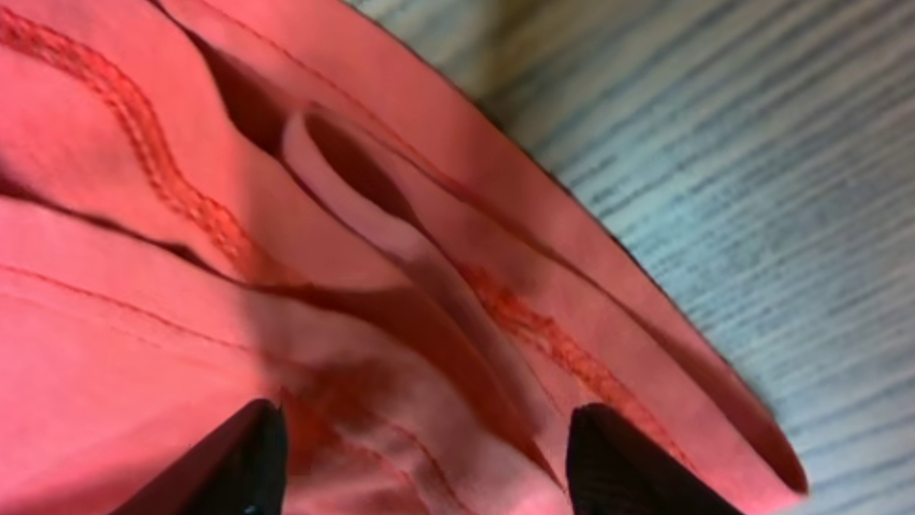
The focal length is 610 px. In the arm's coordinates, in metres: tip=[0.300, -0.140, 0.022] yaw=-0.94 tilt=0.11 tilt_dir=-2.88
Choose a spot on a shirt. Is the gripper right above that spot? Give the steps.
Shirt: at (58, 253)
Spot straight below the gripper: (430, 330)
Offset right in the image ≈ -0.069 m
Offset up in the image ≈ 0.014 m
Image right, in the arm's axes = (cos(yaw), sin(yaw)) = (cos(-0.94), sin(-0.94)) = (0.590, -0.808)
Image up, in the arm's axes = (-sin(yaw), cos(yaw)) = (0.808, 0.590)
Move = offset right × image right + offset up × image up = -0.069 × (0.590, -0.808) + 0.014 × (0.808, 0.590) = (-0.029, 0.064) m
New position = tip + move = (0.300, -0.140) + (-0.029, 0.064) = (0.271, -0.076) m
Length of the move = √((-0.029)² + 0.064²) = 0.070 m
Lined up (within 0.02 m)? 0.070 ≥ 0.02, so no
